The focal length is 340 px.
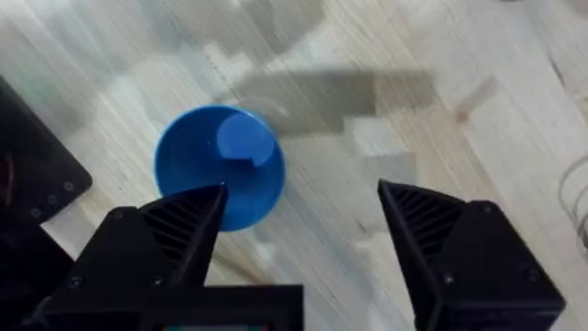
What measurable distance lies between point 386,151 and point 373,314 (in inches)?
6.46

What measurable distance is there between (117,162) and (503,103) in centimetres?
33.8

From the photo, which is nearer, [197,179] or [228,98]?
[197,179]

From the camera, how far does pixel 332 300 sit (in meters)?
0.326

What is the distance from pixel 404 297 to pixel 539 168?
0.171m

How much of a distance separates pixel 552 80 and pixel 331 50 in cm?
18.9

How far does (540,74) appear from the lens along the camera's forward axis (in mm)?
282

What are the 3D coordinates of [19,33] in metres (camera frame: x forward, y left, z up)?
(0.272, 0.225, 0.103)

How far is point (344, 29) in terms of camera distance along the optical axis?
27.3 centimetres

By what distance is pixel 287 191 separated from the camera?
0.993 feet

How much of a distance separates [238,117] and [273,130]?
31 millimetres

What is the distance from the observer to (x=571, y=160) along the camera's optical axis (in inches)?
11.72

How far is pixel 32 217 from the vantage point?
0.290 metres

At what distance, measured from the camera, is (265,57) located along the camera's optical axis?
277 millimetres

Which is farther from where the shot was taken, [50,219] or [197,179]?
[50,219]

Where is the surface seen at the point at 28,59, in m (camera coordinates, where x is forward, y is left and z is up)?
(0.276, 0.221, 0.083)

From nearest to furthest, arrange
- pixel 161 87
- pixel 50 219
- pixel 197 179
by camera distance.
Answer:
pixel 197 179, pixel 161 87, pixel 50 219

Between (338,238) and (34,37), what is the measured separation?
0.308m

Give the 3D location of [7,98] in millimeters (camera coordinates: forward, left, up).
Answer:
(272, 236, 50)

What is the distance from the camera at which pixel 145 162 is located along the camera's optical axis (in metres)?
0.295

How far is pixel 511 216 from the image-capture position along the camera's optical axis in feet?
1.014

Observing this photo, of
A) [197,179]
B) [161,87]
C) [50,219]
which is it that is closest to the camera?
[197,179]

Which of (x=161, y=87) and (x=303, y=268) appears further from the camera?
(x=303, y=268)
